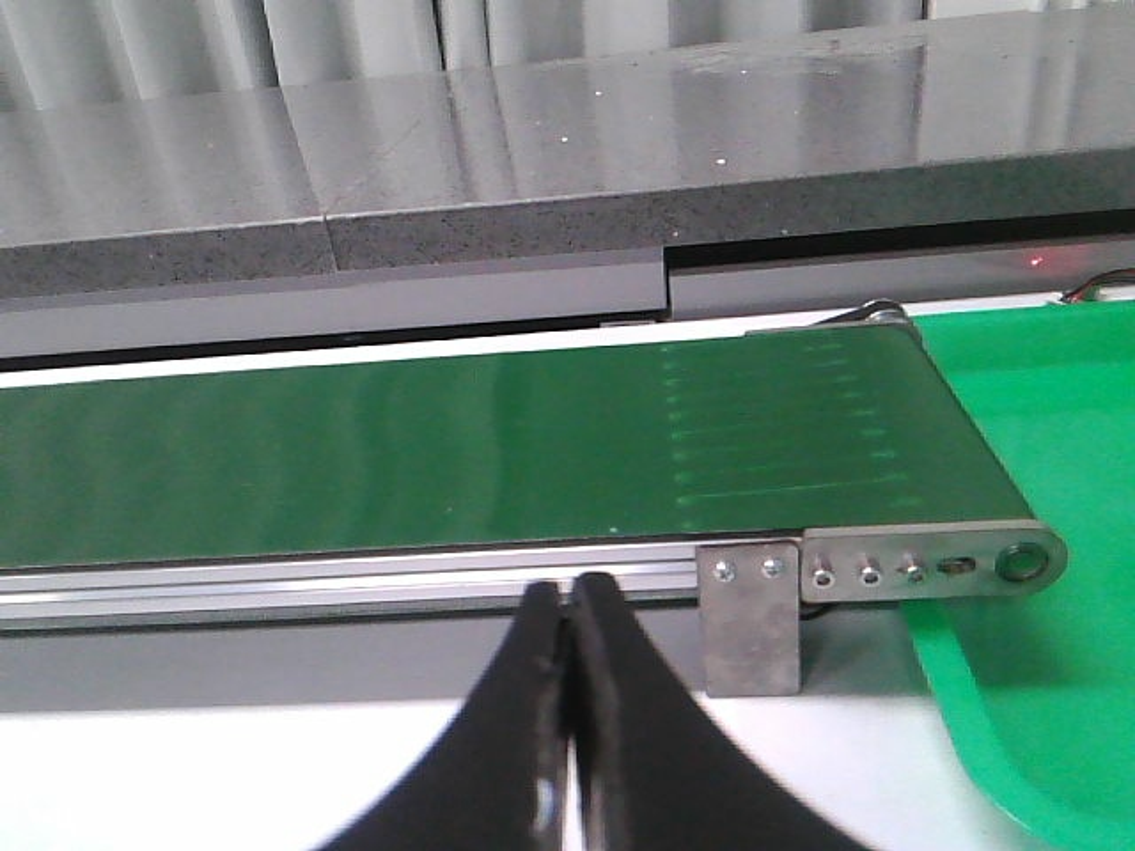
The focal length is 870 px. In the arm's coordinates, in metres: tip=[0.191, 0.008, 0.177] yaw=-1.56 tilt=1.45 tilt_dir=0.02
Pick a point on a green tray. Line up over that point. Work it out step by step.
Green tray: pixel (1048, 444)
Going straight down, the gripper lands: below the image
Error right in the image ≈ 0.219 m
Error up in the image ≈ 0.286 m
Image right, in the arm's axes = (cos(yaw), sin(yaw)) = (cos(-1.56), sin(-1.56)) = (0.011, -1.000)
Image up, in the arm's axes = (-sin(yaw), cos(yaw)) = (1.000, 0.011)
Move = error right * image right + error up * image up = 0.219 * (0.011, -1.000) + 0.286 * (1.000, 0.011) = (0.288, -0.216) m
Target = tip + move = (0.191, 0.008) + (0.288, -0.216) = (0.479, -0.208) m
Length of the move = sqrt(0.288^2 + (-0.216)^2) = 0.360 m
Lined up to begin with (within 0.02 m)? 0.360 >= 0.02, so no
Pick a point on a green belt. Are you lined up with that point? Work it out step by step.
Green belt: pixel (444, 460)
Going straight down, the gripper lands: below the image
Error right in the image ≈ -0.061 m
Error up in the image ≈ 0.210 m
Image right, in the arm's axes = (cos(yaw), sin(yaw)) = (cos(-1.56), sin(-1.56)) = (0.011, -1.000)
Image up, in the arm's axes = (-sin(yaw), cos(yaw)) = (1.000, 0.011)
Move = error right * image right + error up * image up = -0.061 * (0.011, -1.000) + 0.210 * (1.000, 0.011) = (0.209, 0.063) m
Target = tip + move = (0.191, 0.008) + (0.209, 0.063) = (0.400, 0.071) m
Length of the move = sqrt(0.209^2 + 0.063^2) = 0.218 m
Lined up (within 0.02 m)? 0.218 >= 0.02, so no
